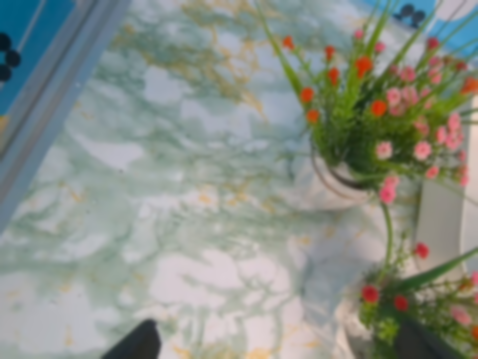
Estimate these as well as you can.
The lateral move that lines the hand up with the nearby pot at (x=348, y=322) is 6.2 centimeters to the right.
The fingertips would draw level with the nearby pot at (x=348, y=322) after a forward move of 7.4 centimeters.
